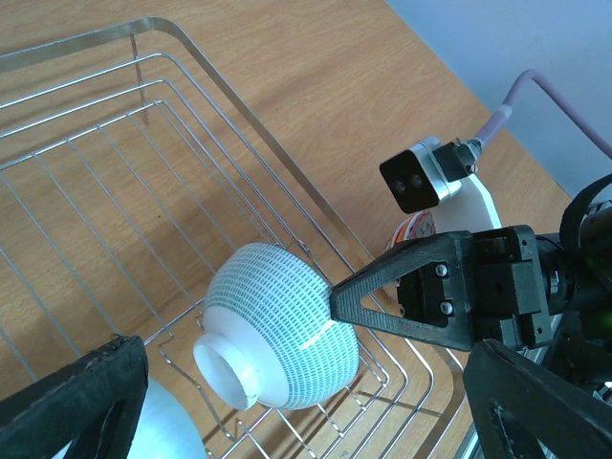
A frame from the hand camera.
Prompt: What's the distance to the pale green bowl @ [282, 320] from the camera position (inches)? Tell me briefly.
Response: The estimated depth of the pale green bowl @ [282, 320] from the camera is 7.9in.

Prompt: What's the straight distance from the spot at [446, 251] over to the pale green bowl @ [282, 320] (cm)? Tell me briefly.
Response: The 3D distance between the spot at [446, 251] and the pale green bowl @ [282, 320] comes to 10.0cm.

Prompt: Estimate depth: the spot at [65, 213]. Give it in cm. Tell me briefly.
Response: Seen from the camera, the spot at [65, 213] lies at a depth of 33.9cm.

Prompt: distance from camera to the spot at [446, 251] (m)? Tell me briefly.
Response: The spot at [446, 251] lies at roughly 0.213m from the camera.

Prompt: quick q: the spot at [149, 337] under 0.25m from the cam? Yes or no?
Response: No

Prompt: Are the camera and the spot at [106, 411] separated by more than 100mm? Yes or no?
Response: No

